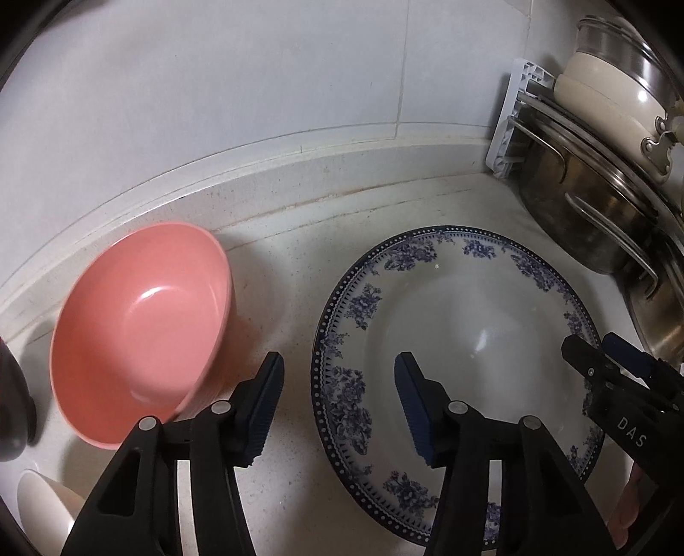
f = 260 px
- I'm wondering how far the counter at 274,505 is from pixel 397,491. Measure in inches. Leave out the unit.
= 2.4
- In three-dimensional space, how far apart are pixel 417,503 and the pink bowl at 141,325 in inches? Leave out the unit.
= 7.3
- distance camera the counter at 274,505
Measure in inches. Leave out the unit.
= 3.7
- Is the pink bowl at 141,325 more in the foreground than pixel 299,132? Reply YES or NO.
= YES
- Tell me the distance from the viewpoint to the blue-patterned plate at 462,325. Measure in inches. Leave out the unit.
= 6.1
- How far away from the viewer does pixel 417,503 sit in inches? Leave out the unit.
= 3.4
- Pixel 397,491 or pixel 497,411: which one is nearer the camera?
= pixel 397,491
